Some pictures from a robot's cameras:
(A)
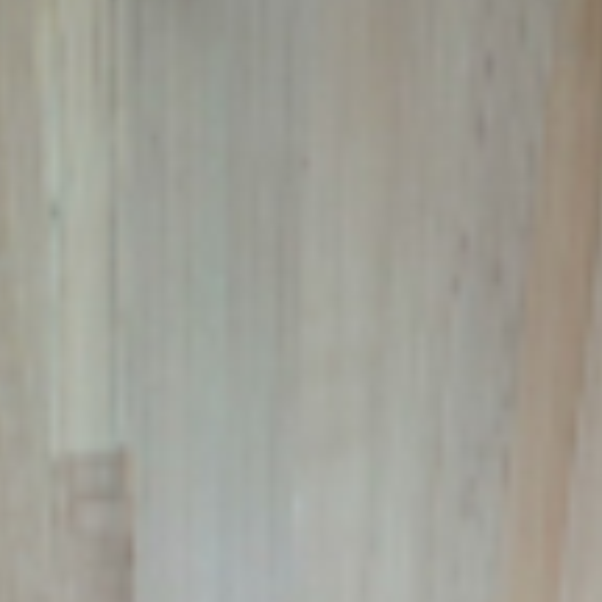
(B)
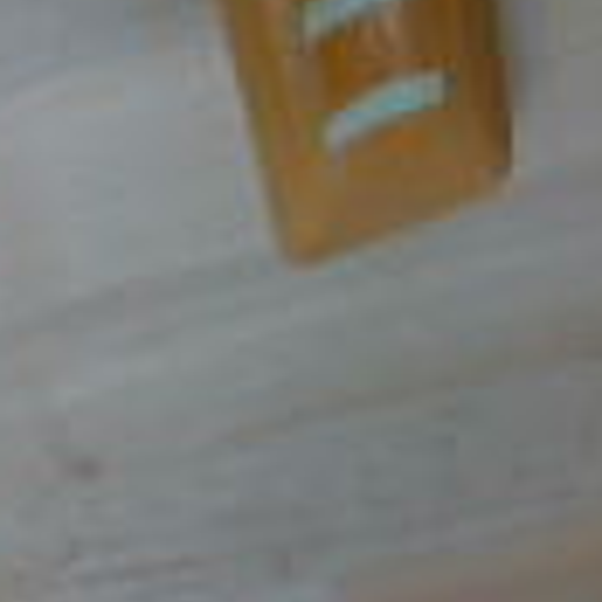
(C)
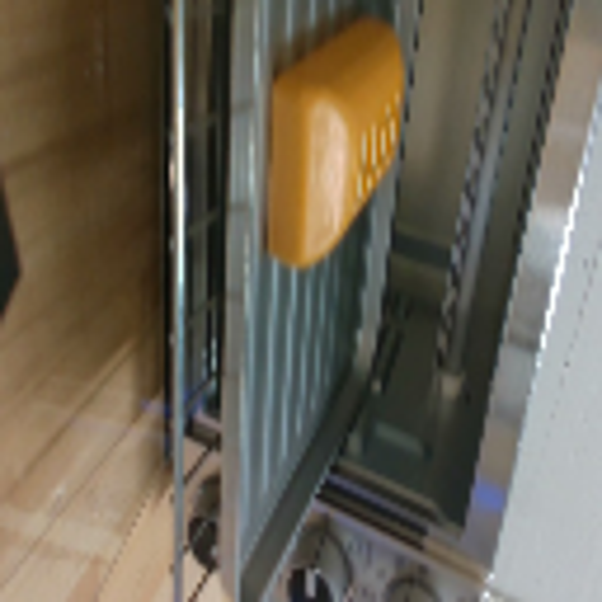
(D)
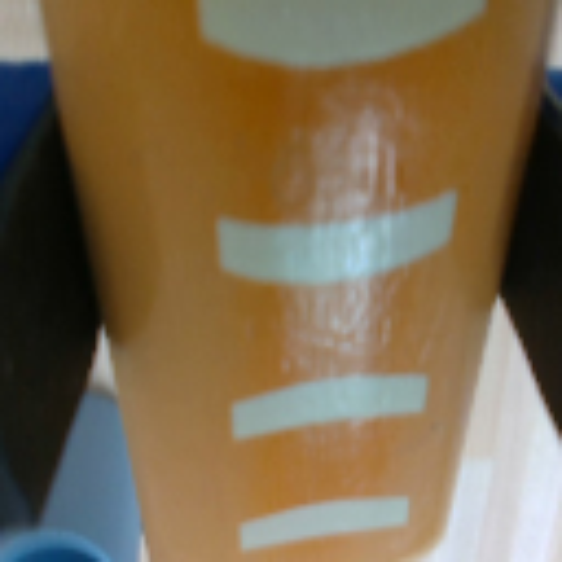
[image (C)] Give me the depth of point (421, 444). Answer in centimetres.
around 37.9 cm

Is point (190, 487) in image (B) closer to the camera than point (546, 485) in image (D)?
yes

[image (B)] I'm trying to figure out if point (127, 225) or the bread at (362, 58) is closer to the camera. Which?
the bread at (362, 58)

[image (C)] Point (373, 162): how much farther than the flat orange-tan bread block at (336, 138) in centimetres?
around 3.6 cm

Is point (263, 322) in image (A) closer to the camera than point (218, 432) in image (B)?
no

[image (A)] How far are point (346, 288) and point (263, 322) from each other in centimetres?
around 3.6 cm

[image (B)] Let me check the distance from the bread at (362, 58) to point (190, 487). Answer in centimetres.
around 9.8 cm

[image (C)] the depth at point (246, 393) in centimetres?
around 24.2 cm

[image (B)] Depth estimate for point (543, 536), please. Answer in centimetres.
around 21.3 cm

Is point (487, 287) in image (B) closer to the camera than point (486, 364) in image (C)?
yes

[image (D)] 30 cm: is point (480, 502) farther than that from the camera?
yes

